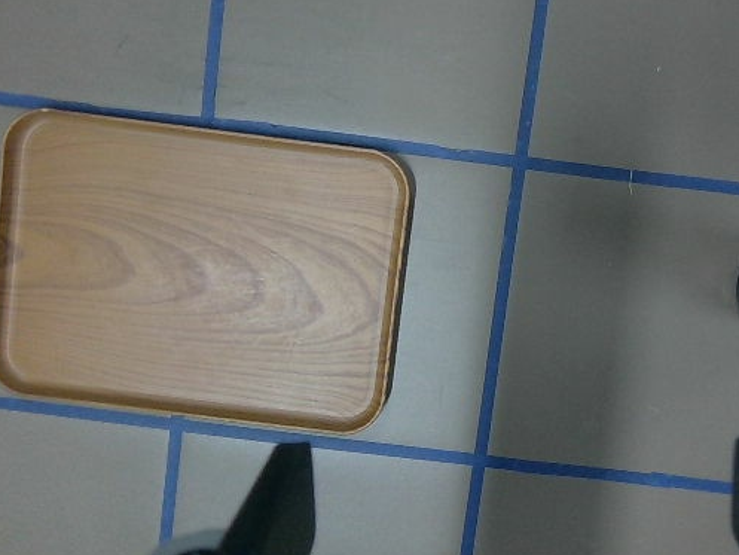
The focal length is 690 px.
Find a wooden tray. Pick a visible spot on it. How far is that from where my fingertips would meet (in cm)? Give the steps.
Where the fingertips would meet: at (518, 456), depth ≈ 16.0 cm
Wooden tray: at (188, 270), depth ≈ 53.5 cm
Forward = object depth − fingertip depth = 53.5 − 16.0 = 37.5 cm
Right of the fingertips ≈ -22.9 cm
Down from the fingertips ≈ -0.8 cm
Straight-line distance = √(forward² + right² + down²) = √(37.5² + (-22.9)² + (-0.8)²) = 43.9 cm
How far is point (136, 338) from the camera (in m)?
0.538
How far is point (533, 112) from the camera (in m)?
0.531
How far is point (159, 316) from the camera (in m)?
0.537
